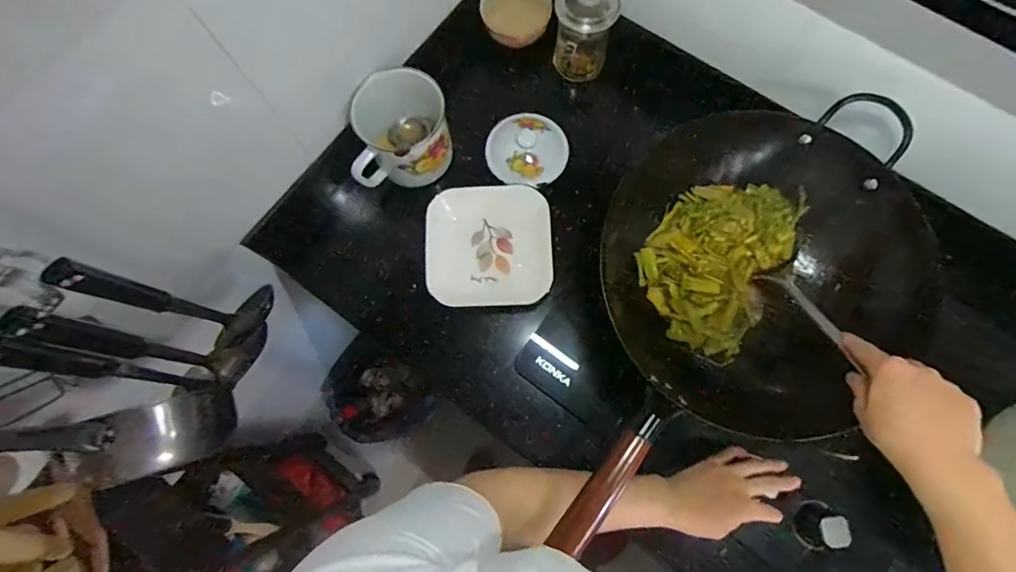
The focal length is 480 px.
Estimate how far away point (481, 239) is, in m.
0.68
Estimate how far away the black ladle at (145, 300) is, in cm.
45.9
